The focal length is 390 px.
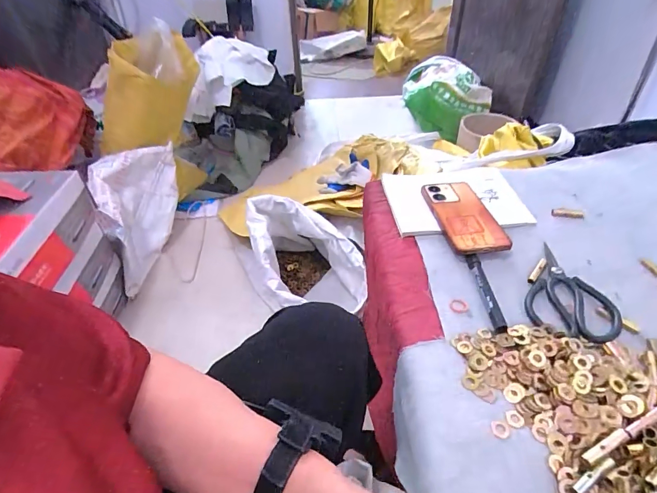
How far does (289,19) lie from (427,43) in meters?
1.133

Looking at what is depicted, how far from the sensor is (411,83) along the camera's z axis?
155.8 cm

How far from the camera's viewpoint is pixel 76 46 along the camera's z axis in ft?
3.853

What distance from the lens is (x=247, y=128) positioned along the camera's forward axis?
121.6 cm

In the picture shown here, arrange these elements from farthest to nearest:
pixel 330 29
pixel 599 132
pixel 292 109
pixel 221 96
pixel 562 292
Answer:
pixel 330 29, pixel 292 109, pixel 221 96, pixel 599 132, pixel 562 292

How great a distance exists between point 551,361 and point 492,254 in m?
0.167

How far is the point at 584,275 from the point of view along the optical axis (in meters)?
0.485

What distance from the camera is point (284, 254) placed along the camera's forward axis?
1.083m

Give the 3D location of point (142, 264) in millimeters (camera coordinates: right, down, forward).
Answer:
(-499, 48, 1034)

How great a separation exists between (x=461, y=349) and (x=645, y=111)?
3.019 feet

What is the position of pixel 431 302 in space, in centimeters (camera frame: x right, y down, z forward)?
(12.4, 6.7, 46.5)

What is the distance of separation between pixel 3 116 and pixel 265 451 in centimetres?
96.3

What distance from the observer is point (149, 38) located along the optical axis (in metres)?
0.899

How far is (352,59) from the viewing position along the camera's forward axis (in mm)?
2025

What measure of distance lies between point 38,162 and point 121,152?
195 millimetres

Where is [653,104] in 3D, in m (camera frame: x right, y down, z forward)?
(0.777, -0.339, 0.925)

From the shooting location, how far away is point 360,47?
196.0 cm

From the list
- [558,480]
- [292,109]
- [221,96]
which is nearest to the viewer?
[558,480]

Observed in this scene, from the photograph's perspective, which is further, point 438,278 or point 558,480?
point 438,278

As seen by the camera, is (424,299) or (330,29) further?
(330,29)

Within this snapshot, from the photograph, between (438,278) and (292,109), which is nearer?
(438,278)

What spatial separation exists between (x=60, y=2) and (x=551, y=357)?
146.3cm

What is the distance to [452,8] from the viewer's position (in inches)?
70.91
